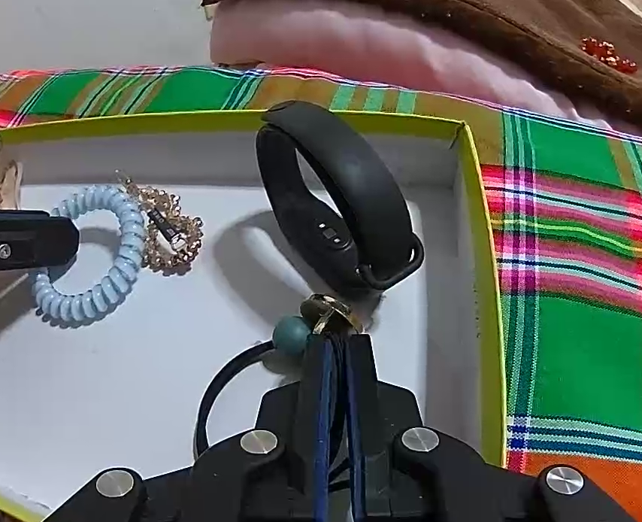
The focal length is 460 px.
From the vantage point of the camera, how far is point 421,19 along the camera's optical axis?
0.30 meters

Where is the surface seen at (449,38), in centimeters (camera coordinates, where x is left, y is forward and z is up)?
(-9.3, 29.9, 16.0)

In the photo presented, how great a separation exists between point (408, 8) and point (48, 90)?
26.9 centimetres

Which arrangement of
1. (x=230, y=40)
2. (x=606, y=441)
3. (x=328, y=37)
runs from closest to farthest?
(x=606, y=441) < (x=328, y=37) < (x=230, y=40)

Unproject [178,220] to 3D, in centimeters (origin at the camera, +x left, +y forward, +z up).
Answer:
(5.4, 17.0, 1.5)

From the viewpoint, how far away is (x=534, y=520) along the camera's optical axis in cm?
6.2

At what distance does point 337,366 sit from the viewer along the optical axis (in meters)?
0.11

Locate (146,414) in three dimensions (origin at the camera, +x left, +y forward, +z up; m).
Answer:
(0.053, 0.130, -0.047)

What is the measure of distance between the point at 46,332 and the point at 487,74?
30.5cm

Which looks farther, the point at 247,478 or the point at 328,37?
the point at 328,37

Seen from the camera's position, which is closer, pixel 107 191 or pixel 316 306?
pixel 316 306

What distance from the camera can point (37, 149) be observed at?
7.68 inches

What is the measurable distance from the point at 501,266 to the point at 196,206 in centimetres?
12.0

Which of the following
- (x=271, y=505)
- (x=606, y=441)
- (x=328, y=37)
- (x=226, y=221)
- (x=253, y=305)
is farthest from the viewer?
(x=328, y=37)

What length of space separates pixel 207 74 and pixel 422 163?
0.477 ft

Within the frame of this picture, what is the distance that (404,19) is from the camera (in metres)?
0.31

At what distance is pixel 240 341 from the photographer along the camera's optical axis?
0.471 feet

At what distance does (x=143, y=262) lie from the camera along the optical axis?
16.4cm

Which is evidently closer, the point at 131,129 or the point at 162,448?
the point at 162,448

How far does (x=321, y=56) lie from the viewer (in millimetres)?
340

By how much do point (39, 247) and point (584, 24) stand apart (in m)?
0.45

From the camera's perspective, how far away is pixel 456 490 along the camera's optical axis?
0.07m

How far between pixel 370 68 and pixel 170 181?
19.8 cm
